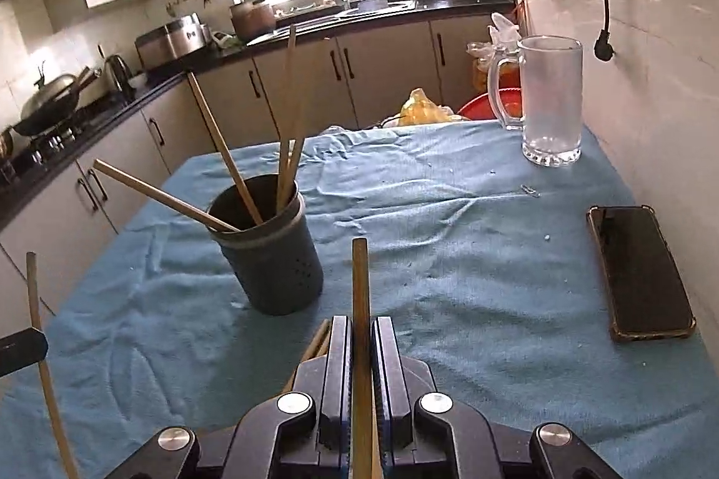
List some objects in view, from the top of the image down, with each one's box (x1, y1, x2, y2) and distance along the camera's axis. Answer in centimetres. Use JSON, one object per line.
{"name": "white plastic bag", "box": [488, 12, 521, 46], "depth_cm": 101.9}
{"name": "silver rice cooker", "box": [135, 14, 212, 71], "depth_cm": 146.0}
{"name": "clear glass mug", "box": [487, 36, 583, 166], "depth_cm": 40.4}
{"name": "black electric kettle", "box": [99, 46, 136, 102], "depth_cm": 155.4}
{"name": "dark gray plastic cup", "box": [208, 174, 324, 315], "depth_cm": 29.4}
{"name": "black smartphone", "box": [587, 206, 696, 342], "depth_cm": 23.7}

